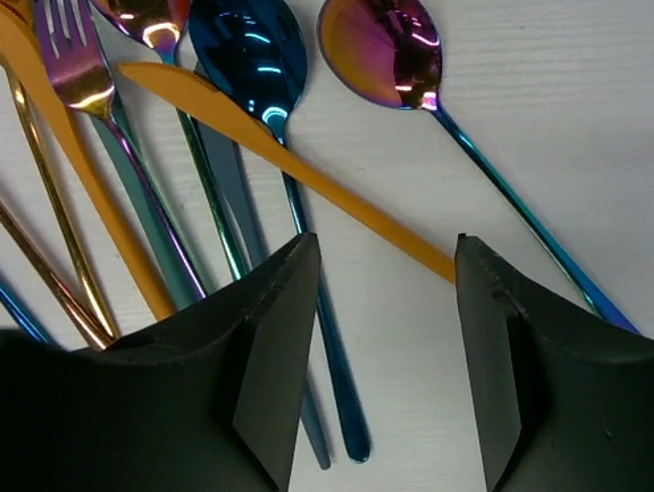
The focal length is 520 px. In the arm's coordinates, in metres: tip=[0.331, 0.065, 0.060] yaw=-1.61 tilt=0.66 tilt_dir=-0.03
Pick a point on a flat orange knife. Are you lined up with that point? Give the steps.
Flat orange knife: at (283, 165)
Going straight down, the gripper lands at: (388, 194)
Error right in the picture ≈ -0.041 m
Error up in the picture ≈ 0.013 m
Picture right, in the arm's axes = (cos(yaw), sin(yaw)) = (cos(-1.61), sin(-1.61)) = (-0.039, -0.999)
Picture up, in the arm's axes = (-sin(yaw), cos(yaw)) = (0.999, -0.039)
Move = error right * picture right + error up * picture up = -0.041 * (-0.039, -0.999) + 0.013 * (0.999, -0.039) = (0.015, 0.040) m
Goal = tip + move = (0.331, 0.065) + (0.015, 0.040) = (0.346, 0.105) m
Length of the move = sqrt(0.015^2 + 0.040^2) = 0.043 m
Lined up (within 0.02 m)? 0.043 >= 0.02, so no
